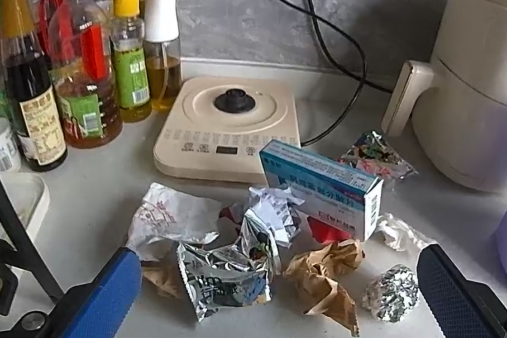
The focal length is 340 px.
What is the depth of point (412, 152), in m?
0.47
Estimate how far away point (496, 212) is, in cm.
38.5
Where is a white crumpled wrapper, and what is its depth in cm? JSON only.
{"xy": [166, 217], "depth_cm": 29.5}
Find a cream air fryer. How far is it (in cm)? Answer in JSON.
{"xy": [498, 86], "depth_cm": 32.8}
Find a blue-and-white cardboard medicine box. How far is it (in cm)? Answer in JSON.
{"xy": [323, 189], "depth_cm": 27.3}
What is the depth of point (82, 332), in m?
0.07
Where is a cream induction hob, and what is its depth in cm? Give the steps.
Pixel: (230, 133)
Edge pixels: (163, 126), (299, 134)
Apparent span = √((299 - 163)² + (134 - 126)²) = 136 px
True span ≈ 17.2 cm
Distance = focal length · true span / apparent span = 340 · 17.2 / 136 = 43.0 cm
